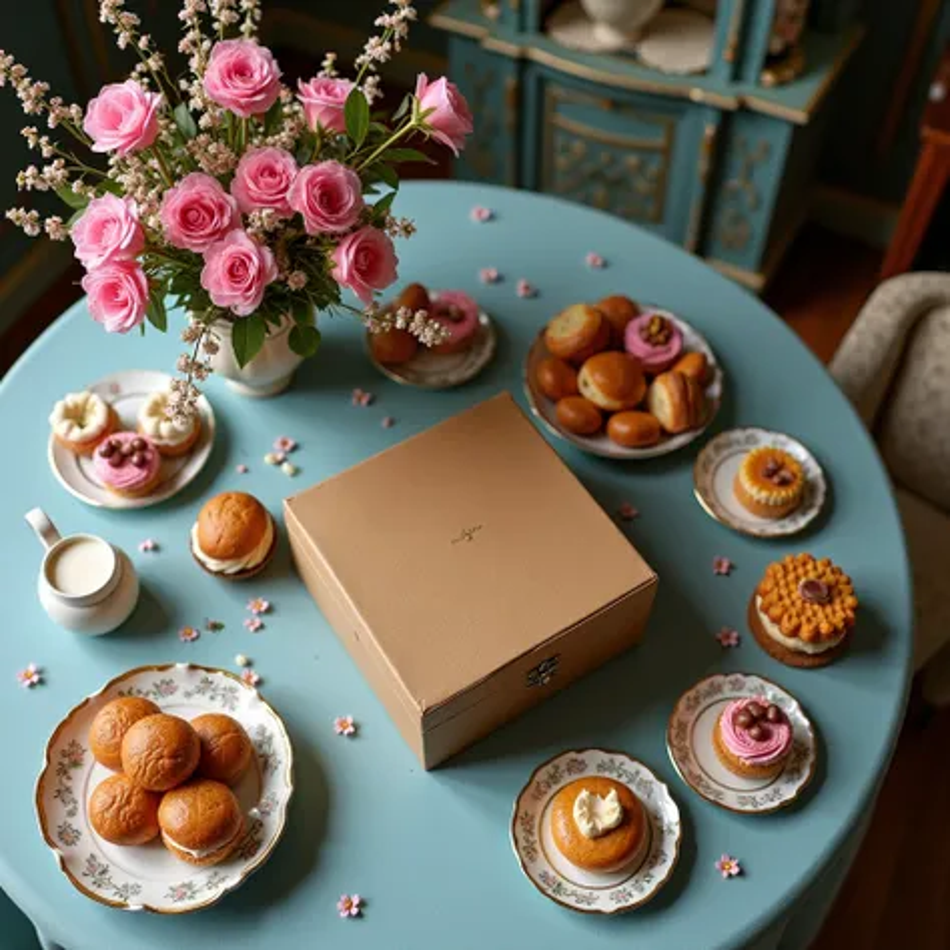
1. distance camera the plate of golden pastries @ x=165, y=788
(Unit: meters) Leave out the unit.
1.472
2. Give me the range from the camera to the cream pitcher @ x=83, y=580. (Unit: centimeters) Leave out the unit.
158.8
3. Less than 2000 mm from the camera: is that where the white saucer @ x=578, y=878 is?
Yes.
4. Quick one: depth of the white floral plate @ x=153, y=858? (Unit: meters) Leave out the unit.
1.488
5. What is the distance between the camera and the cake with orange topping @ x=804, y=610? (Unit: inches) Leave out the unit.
62.4
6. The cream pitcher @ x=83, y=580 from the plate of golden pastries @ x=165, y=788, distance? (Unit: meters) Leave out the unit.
0.223
